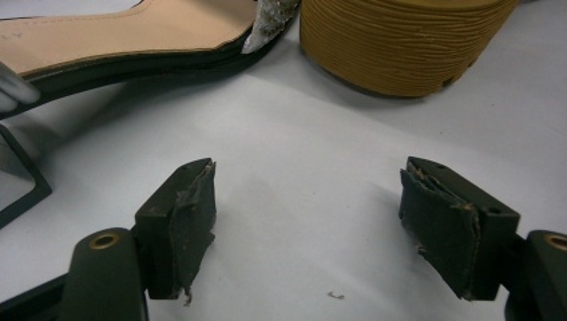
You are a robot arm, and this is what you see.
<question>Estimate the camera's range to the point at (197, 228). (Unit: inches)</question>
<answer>2.9 inches or so.</answer>
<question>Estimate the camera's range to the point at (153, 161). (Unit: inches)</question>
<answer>4.8 inches or so.</answer>
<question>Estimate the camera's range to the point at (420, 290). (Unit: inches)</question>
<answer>3.6 inches or so.</answer>
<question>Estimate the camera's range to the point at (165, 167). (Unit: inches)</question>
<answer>4.7 inches or so.</answer>
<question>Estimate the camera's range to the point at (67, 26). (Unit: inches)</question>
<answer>4.7 inches or so.</answer>
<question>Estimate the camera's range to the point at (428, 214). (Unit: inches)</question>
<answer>3.0 inches or so.</answer>
